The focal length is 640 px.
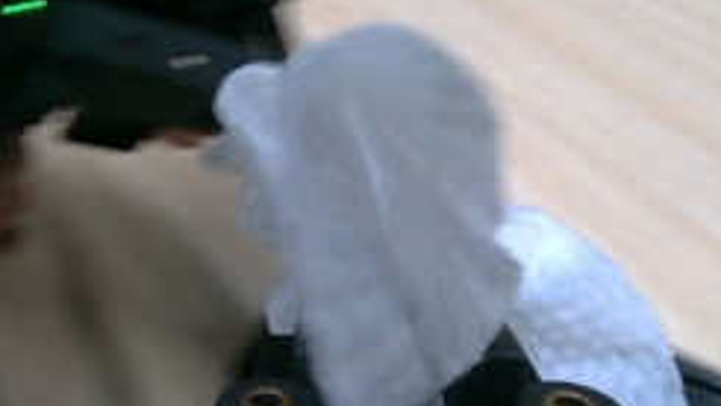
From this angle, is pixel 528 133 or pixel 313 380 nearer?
pixel 313 380

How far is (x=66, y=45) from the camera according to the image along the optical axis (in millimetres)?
93

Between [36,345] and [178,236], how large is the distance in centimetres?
4.5

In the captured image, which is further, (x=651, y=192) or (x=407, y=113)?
(x=651, y=192)

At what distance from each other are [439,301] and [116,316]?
0.10 m

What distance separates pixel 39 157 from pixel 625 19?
0.20m

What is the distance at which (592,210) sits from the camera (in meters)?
0.18

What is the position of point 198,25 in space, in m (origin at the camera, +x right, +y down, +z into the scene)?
(-0.030, -0.032, 0.117)

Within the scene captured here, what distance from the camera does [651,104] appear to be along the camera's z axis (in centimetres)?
20.8

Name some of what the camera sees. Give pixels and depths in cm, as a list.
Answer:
- wipe (386, 254): 8.2 cm

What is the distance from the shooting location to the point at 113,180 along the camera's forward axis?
183 mm

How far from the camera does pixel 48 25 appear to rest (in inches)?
3.67

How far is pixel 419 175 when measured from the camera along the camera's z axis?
85 mm

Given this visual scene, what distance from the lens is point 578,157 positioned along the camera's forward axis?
0.19 meters

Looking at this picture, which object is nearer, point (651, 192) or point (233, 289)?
point (233, 289)

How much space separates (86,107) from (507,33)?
0.539 ft

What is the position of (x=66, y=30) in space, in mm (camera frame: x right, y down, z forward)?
(-44, -26, 95)

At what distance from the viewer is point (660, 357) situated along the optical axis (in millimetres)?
97
